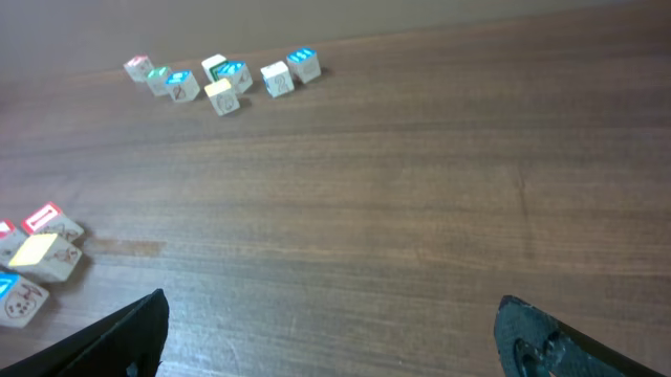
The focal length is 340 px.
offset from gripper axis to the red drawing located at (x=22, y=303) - 0.242 metres to the left, 0.120 metres down
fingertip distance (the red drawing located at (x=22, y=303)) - 0.299 metres
